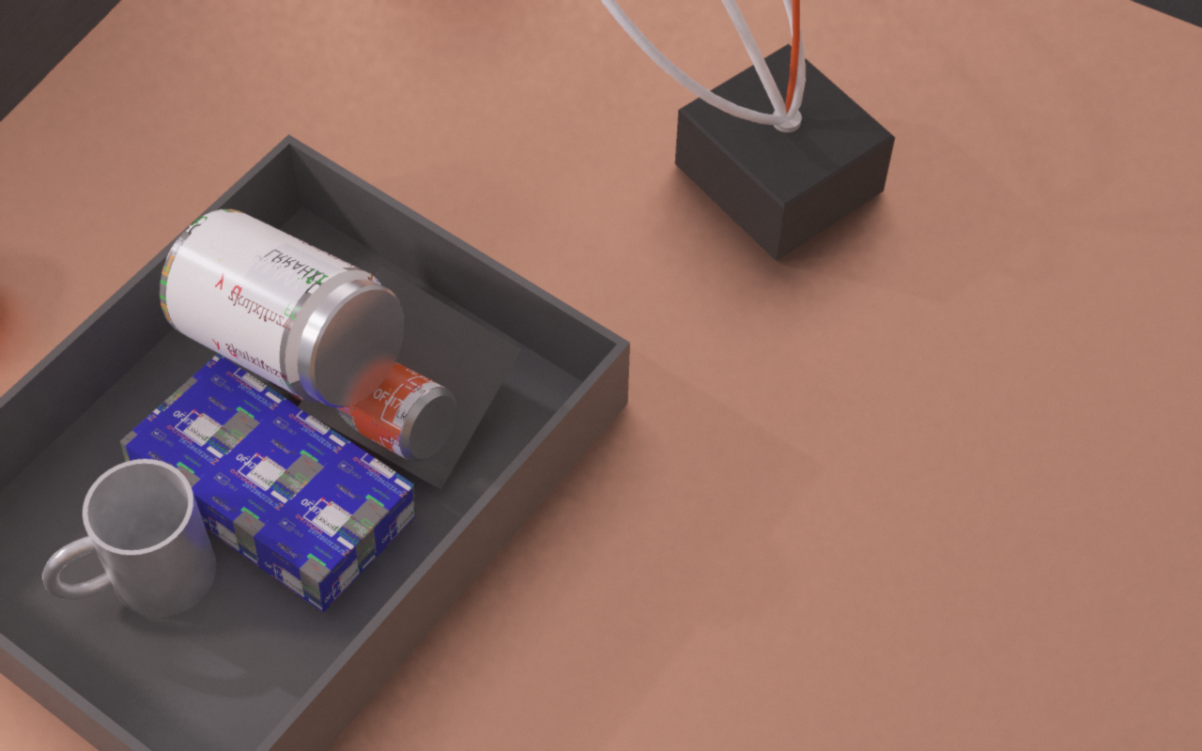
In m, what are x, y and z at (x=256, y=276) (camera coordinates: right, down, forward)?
(-0.215, -0.062, 1.155)

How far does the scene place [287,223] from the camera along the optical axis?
53.60 inches

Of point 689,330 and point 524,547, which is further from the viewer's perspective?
point 689,330

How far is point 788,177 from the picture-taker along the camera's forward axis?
1.31 m

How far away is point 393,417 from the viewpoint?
1.19 m

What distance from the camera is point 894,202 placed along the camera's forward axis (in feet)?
4.53

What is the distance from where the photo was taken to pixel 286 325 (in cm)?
113.3

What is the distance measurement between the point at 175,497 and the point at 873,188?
1.819 ft

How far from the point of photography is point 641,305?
1327 mm

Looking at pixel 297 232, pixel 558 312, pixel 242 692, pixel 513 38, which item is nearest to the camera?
pixel 242 692

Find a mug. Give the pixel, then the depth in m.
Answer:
[139, 522], 1.203 m

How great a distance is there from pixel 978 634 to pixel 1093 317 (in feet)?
0.89

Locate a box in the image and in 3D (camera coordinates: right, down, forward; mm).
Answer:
(276,481), at (-209, 68, 1193)

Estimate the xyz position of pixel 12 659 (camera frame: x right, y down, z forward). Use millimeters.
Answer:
(-350, 169, 1099)

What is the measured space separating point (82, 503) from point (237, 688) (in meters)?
0.18

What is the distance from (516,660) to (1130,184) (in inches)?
23.56

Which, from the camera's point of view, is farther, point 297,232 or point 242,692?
point 297,232

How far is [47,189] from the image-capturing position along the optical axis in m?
1.38

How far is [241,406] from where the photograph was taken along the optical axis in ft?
4.02
